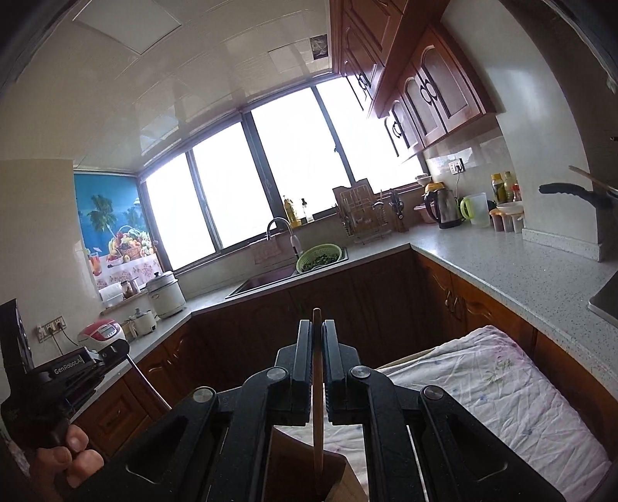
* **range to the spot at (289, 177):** 1.93m
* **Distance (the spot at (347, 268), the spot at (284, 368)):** 1.19m
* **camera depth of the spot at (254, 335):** 1.41m
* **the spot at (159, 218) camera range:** 2.12m
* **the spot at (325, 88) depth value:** 1.71m
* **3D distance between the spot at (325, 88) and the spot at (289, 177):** 0.92m
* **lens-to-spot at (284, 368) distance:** 0.08m
